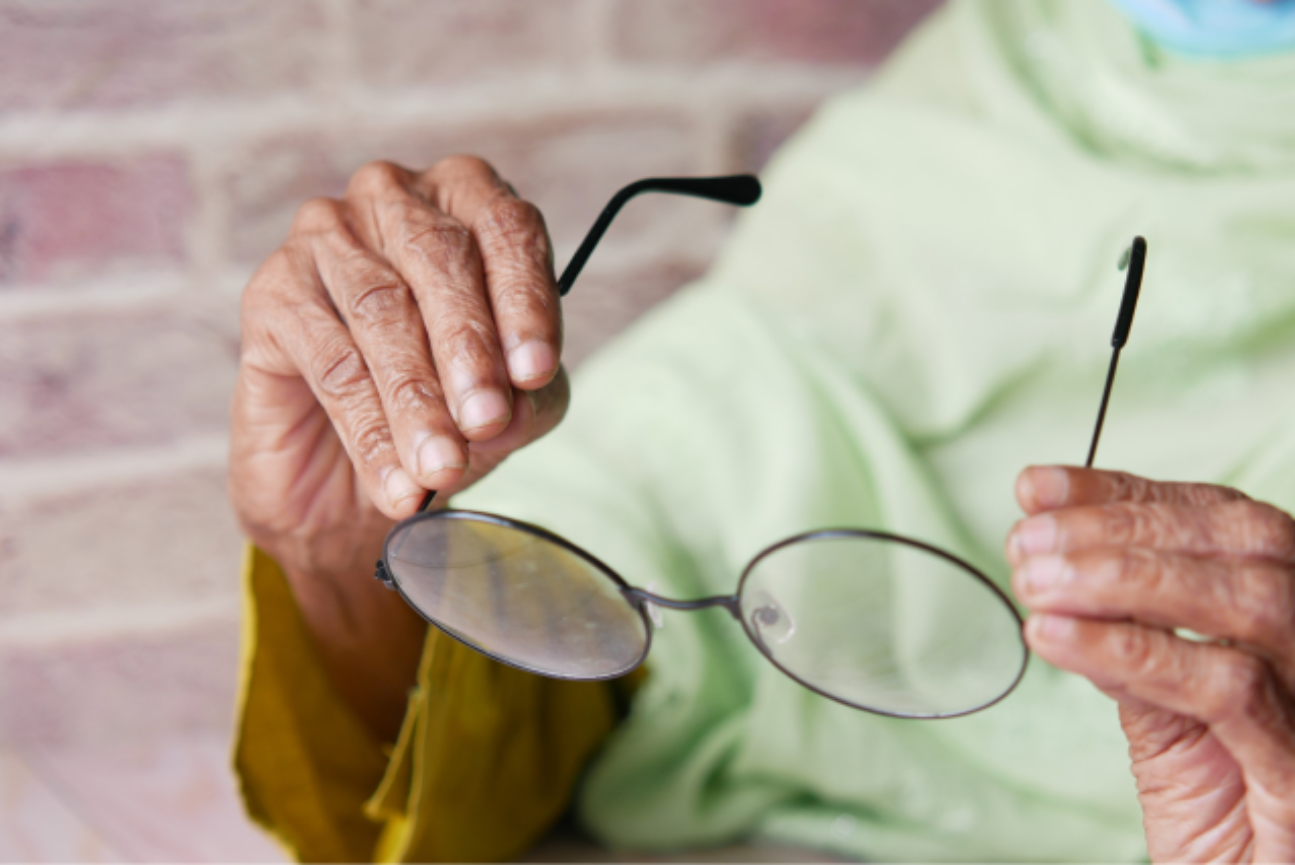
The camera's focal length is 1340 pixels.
| estimated depth of the eyeglass nose bridge (inches) | 9.0 |
| pixel column 45, row 173 range from camera (inches) | 12.6 |
| depth at the round eyeglass lens at pixel column 883, row 624 (inches) | 10.4 |
| estimated 3D distance, the eyeglass nose bridge at pixel column 687, row 606 to the pair of eyeglasses at pixel column 772, row 602 (inches) | 0.8 |
